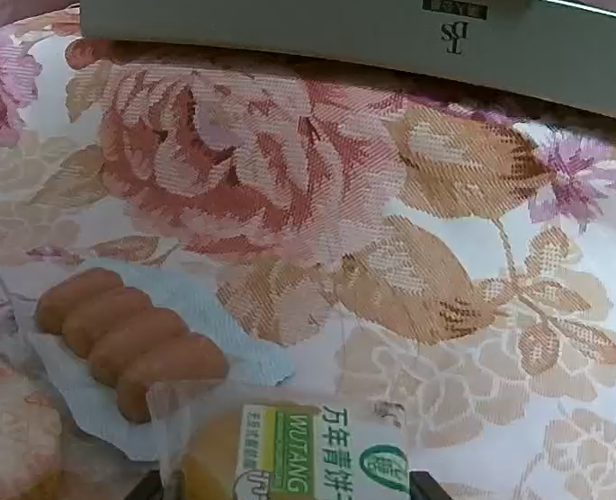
> Find the depth of point (138, 337).
Around 0.187 metres
> Is point (206, 196) out past 0.6 metres from the camera? Reply YES or NO.
NO
> I need to know: is point (61, 30) over 0.26 metres from the camera? Reply YES or NO.
YES
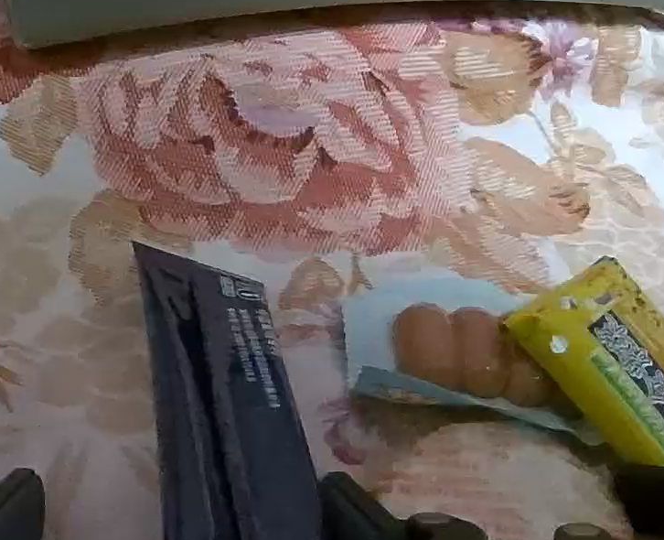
> Find the depth of point (141, 358).
Around 0.191 metres
> Is point (647, 372) out past 0.09 metres from the camera? Reply YES or NO.
YES
> I need to know: is point (253, 206) over 0.1 metres from the camera? Reply YES or NO.
YES
